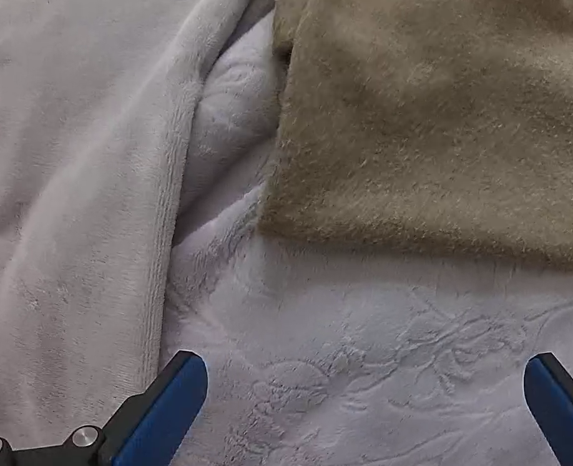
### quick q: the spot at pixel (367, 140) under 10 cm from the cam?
No

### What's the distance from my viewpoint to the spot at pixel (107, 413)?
About 16.0 cm

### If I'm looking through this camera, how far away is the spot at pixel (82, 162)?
About 18.9 cm

